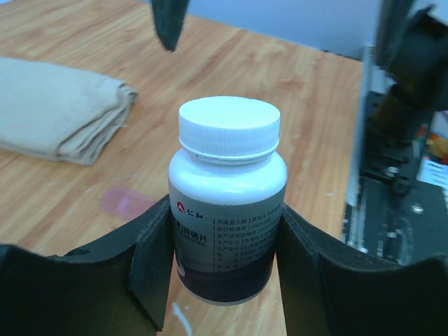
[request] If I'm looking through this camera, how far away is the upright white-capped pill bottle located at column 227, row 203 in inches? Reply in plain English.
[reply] About 3.7 inches from the camera.
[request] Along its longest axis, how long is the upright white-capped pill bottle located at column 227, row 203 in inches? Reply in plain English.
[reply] I'd say 3.5 inches.
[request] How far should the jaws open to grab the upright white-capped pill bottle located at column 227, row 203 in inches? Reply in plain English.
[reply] 1.8 inches wide.
